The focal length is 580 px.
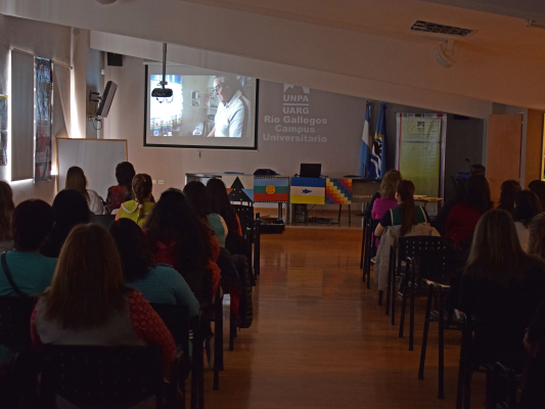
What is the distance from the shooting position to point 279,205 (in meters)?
10.7

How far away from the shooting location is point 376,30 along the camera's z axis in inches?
280

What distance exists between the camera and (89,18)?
7.17m

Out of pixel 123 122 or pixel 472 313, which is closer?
pixel 472 313

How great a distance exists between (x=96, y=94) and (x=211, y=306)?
853 centimetres

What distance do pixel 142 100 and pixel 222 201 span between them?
9.52 metres

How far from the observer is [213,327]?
477cm

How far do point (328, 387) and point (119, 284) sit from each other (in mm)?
2026

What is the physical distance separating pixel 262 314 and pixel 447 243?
1.76 metres

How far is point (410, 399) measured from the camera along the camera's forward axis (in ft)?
11.5

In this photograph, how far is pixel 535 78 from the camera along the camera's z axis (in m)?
7.79

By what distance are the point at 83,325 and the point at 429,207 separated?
10328 millimetres

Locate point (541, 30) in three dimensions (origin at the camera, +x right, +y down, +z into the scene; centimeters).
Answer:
(255, -166, 556)

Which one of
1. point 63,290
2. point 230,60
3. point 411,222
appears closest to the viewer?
point 63,290

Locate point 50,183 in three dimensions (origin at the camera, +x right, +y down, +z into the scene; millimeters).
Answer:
(-3361, -317, 8750)

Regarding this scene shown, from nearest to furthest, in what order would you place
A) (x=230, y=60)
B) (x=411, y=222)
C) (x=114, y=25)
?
(x=411, y=222) < (x=114, y=25) < (x=230, y=60)

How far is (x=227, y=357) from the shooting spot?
163 inches

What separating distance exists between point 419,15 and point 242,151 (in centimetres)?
790

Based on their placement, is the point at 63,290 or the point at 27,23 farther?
the point at 27,23

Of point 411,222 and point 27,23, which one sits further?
point 27,23

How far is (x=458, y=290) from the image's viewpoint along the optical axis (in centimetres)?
304

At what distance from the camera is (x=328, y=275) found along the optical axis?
6.96 meters

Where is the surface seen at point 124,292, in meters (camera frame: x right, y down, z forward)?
(-0.52, 0.31, 2.05)
